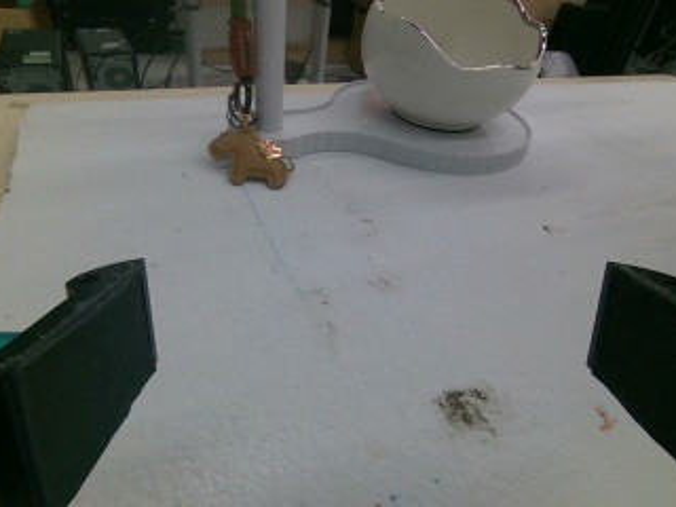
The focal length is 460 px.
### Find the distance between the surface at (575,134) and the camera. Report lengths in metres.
Maybe 0.429m.

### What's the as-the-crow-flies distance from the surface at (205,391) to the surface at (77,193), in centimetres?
Somewhere around 16.2cm.

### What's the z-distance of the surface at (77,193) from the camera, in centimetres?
It's about 26.1cm away.

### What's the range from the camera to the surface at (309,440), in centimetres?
It's about 16.0cm away.

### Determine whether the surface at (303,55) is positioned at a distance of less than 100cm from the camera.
no

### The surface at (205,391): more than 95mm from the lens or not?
yes

